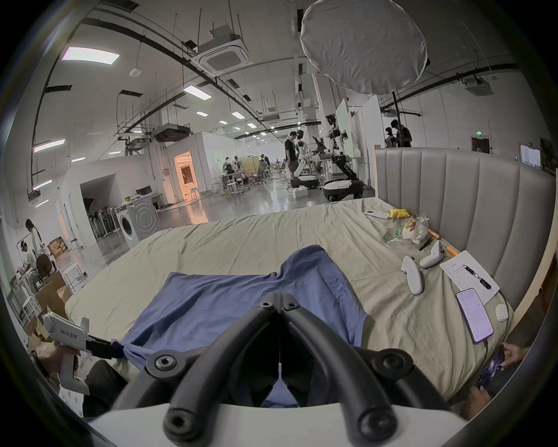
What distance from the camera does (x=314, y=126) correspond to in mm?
6535

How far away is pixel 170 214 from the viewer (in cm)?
479.6

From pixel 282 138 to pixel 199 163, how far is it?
12.960 ft

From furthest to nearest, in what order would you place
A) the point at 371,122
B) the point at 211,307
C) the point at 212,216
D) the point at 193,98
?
the point at 193,98
the point at 212,216
the point at 371,122
the point at 211,307

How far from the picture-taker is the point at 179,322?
35.3cm

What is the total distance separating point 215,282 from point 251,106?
8.602 metres

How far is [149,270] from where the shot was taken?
632mm

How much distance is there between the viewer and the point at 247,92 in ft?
20.120

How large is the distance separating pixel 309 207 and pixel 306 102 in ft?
23.794

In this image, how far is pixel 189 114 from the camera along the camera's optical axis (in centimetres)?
592.5

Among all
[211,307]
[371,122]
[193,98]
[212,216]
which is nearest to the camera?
[211,307]

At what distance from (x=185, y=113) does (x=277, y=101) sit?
4.403 meters

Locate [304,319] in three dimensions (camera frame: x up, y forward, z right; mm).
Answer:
(-50, 76, 13)

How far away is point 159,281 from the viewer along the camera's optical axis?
544mm

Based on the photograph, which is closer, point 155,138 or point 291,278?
point 291,278

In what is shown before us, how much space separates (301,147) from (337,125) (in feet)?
4.582

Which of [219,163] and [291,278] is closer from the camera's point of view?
[291,278]

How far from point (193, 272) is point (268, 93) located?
8508 millimetres

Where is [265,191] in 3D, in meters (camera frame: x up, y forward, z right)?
(1.040, 5.188, -0.439)

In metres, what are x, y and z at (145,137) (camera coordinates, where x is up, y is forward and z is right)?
(3.843, 5.101, -6.009)

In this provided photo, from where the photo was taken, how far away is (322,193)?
11.645 feet

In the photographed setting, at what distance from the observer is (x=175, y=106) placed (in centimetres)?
511.7

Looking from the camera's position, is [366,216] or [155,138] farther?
[155,138]
